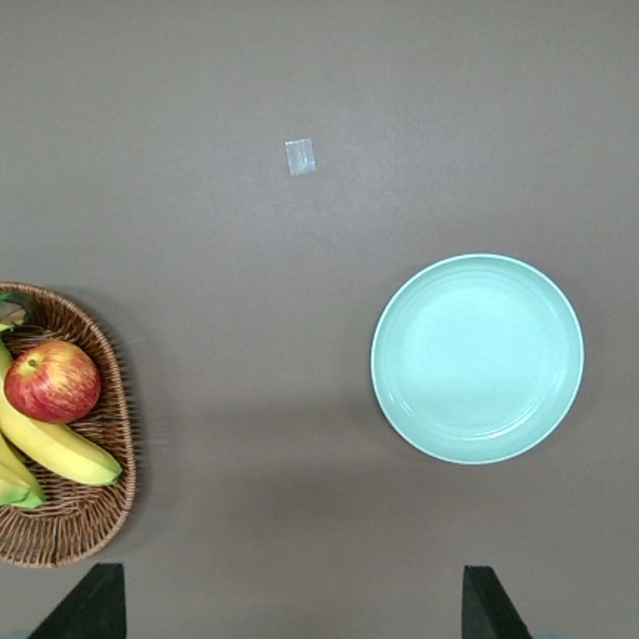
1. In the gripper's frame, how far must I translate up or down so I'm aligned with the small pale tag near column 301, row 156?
Go 0.220 m up.
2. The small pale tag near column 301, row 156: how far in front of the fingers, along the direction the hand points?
0.387 m ahead.
